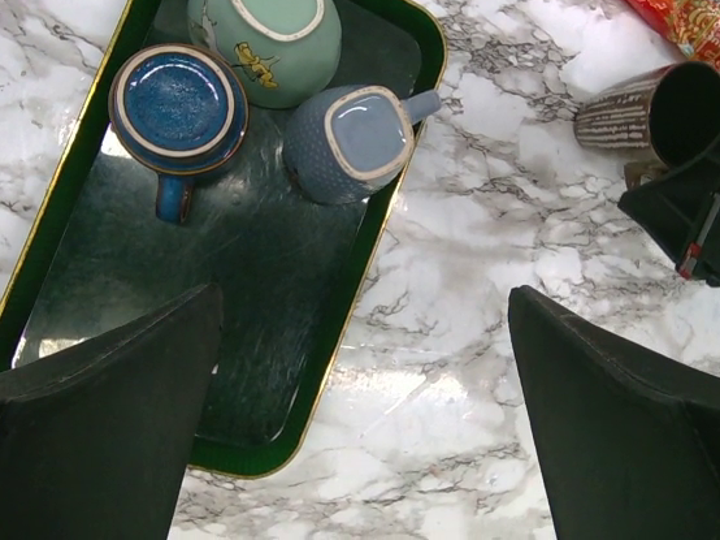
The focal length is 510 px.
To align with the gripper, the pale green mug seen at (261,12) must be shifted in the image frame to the right.
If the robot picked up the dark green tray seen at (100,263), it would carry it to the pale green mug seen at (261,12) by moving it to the right in the frame.
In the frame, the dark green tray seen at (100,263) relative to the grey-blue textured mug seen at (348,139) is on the left.
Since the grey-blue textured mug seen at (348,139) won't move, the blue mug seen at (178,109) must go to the right in the image to meet it.
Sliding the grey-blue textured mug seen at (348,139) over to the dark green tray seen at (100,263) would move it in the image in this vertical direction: down.
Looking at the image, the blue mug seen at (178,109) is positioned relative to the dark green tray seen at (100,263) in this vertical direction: up.
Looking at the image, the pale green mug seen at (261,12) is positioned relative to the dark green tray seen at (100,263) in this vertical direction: up.
